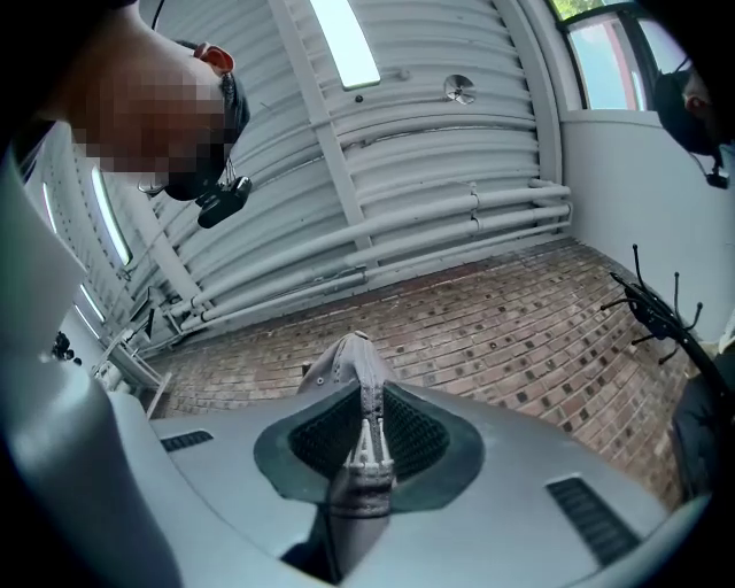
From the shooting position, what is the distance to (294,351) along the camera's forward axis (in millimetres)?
951

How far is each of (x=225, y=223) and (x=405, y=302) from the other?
1634mm

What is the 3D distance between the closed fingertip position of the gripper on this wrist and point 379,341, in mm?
771

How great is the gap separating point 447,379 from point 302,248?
1043mm

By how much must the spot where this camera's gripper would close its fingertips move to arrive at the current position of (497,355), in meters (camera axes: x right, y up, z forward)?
(0.527, -0.195, 0.493)

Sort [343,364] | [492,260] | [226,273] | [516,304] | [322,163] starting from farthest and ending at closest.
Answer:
[226,273] > [492,260] > [322,163] > [516,304] > [343,364]

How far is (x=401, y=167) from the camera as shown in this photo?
3.599ft

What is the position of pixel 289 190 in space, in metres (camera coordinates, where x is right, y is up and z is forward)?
(-0.615, 0.796, 1.119)

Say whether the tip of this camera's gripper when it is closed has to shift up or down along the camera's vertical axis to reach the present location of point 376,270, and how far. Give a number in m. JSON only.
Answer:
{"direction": "up", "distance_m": 0.223}

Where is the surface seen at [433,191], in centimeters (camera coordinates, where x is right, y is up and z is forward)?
(49.1, 82.5, 120.7)

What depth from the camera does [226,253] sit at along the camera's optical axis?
133.1 centimetres

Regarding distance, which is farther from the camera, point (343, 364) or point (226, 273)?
point (226, 273)

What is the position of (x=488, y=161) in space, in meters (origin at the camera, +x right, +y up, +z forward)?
(0.995, 1.140, 1.081)

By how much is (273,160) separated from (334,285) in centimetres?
103.7

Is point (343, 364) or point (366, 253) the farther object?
point (366, 253)

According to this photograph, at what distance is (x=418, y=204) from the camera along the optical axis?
1.26m

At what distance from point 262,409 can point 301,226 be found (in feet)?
4.81

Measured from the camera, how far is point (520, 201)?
0.93m

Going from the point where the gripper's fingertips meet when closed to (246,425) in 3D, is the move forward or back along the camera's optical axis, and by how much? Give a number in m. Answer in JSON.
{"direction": "back", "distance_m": 0.059}

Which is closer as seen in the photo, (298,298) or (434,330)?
(434,330)

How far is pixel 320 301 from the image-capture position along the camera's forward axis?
52.14 inches

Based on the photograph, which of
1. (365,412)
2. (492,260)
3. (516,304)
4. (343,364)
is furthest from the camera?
(492,260)

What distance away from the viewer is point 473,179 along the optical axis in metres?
1.16

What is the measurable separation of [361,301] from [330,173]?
955 mm

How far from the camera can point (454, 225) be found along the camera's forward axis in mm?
1033

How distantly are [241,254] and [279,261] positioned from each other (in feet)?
2.26

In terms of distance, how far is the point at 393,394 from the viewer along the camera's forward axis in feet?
0.30
